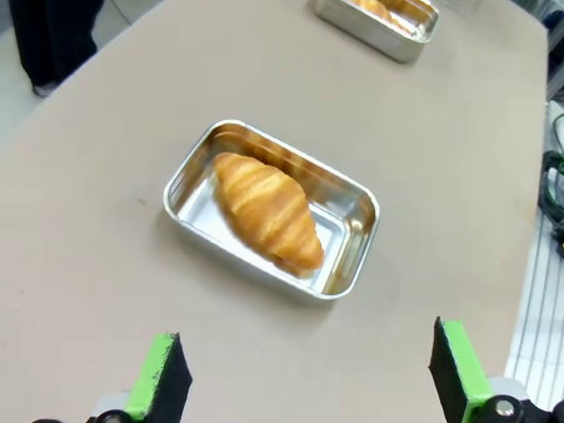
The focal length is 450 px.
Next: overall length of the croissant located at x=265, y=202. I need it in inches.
4.3 inches
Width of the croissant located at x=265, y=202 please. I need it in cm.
7.2 centimeters
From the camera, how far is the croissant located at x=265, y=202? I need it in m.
0.417 meters
